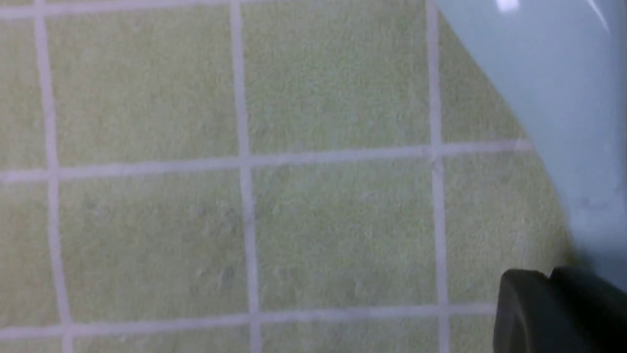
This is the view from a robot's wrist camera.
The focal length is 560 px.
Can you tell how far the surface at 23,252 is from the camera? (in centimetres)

Close to 14.5 centimetres.

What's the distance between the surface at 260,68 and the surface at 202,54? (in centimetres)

Around 1.5 centimetres.

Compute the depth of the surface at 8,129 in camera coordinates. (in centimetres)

14.2 centimetres or so.

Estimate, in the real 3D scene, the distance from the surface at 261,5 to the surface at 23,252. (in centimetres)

About 8.6 centimetres.

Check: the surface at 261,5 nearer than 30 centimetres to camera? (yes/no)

Yes

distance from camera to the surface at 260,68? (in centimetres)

It's roughly 13.9 centimetres from the lens.

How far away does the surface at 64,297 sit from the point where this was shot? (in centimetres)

The surface at 64,297 sits about 14.6 centimetres away.

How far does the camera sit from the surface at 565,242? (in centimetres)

Estimated at 14.1 centimetres.

